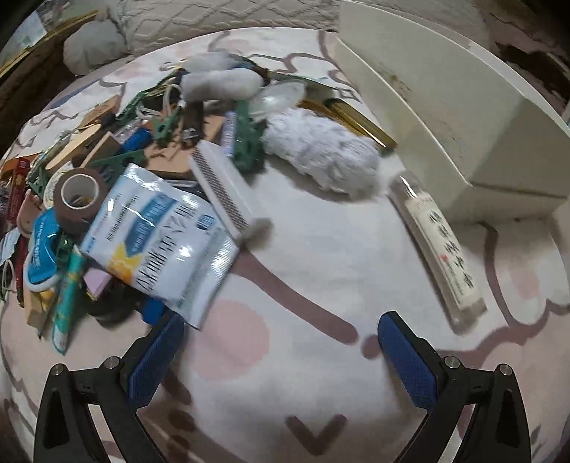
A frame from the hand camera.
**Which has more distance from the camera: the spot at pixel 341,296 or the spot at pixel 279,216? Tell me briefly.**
The spot at pixel 279,216, by depth.

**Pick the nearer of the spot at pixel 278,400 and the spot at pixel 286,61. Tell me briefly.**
The spot at pixel 278,400.

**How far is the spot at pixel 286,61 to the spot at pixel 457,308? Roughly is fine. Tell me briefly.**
Close to 34 cm.

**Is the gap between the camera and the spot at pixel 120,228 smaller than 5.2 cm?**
Nope

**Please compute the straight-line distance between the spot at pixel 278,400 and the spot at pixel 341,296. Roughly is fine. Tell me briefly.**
It comes to 6 cm.

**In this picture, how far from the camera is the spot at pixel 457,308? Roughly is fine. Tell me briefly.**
It's about 10 cm away.

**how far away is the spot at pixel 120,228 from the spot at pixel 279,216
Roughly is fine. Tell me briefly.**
I'd say 9 cm.

